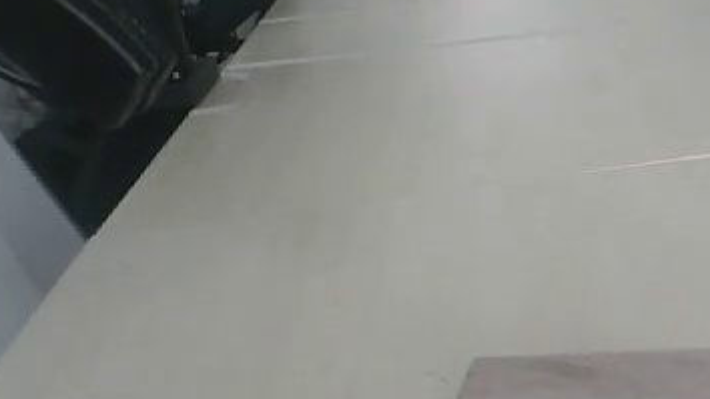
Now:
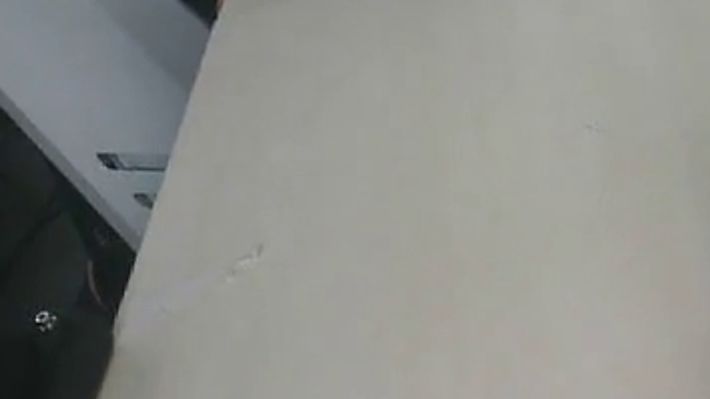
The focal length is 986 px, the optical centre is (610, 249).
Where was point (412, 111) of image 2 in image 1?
[260, 338]
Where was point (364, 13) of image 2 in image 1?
[240, 245]
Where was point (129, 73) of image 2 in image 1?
out of view
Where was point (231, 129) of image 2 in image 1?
[72, 336]
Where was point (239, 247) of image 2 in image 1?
out of view
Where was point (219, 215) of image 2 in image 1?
out of view
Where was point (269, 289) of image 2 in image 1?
out of view
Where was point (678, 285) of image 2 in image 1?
out of view
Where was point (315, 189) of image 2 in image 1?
out of view
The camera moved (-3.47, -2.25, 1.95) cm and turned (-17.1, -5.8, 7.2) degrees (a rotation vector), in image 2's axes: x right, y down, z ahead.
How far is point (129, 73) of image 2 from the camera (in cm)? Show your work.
Match in image 1: out of view, so can't triangulate
Depth ≈ 132.0 cm
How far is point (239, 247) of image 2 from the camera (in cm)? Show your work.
Match in image 1: out of view, so can't triangulate
Depth ≈ 55.1 cm
